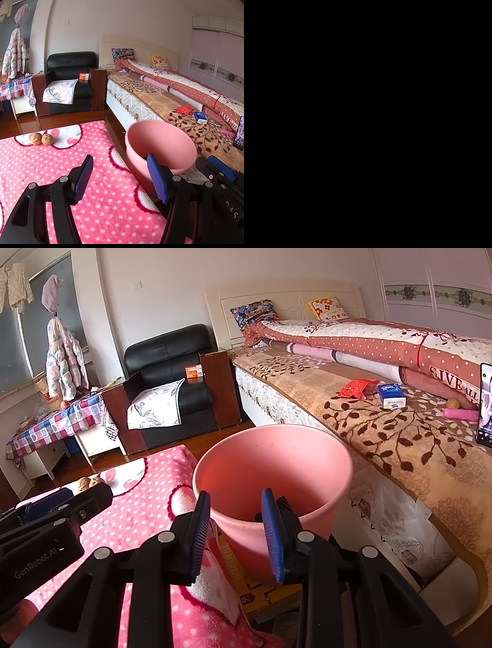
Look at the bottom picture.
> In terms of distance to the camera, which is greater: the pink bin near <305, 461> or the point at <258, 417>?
the point at <258, 417>
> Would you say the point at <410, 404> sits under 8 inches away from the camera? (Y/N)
N
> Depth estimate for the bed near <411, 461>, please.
10.6 inches
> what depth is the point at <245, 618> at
9.0 inches
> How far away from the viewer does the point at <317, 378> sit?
24.9 inches
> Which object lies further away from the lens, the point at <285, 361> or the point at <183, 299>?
the point at <183, 299>
